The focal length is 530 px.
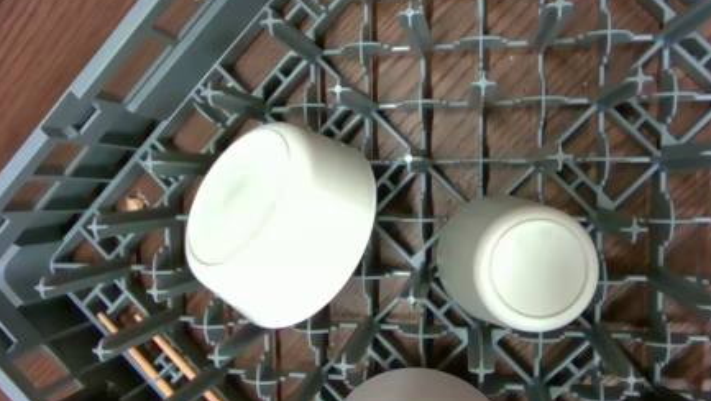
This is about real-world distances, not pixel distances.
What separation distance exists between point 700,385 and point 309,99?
0.326m

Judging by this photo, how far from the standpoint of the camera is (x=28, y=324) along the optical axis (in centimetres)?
36.7

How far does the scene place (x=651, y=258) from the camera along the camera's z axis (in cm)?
33.8

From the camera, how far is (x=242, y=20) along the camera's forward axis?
0.364 metres

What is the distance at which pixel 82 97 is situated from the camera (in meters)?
0.309

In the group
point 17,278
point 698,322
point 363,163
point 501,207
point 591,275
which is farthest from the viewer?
point 17,278

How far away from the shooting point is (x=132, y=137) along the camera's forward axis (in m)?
0.376

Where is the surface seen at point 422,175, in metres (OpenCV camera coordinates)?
(0.046, -0.017, 0.362)

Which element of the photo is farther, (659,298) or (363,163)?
(659,298)

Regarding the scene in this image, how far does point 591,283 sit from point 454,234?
0.080 meters

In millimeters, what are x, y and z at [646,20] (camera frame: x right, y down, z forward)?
(185, -114, 333)

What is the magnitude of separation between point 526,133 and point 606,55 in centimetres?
6.8

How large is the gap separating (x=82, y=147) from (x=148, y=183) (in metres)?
0.068

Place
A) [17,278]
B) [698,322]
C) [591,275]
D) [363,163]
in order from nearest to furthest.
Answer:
[591,275], [363,163], [698,322], [17,278]

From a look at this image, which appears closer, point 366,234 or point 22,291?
point 366,234

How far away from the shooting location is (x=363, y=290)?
0.372 meters

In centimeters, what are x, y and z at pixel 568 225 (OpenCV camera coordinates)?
(9.8, 1.2, 23.9)

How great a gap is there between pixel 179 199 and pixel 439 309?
0.208 m

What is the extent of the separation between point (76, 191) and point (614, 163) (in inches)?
14.40

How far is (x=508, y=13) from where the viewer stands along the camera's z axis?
348 millimetres

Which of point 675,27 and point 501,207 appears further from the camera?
point 675,27

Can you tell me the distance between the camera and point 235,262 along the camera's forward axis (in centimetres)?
26.9

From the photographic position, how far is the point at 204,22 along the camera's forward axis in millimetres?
332
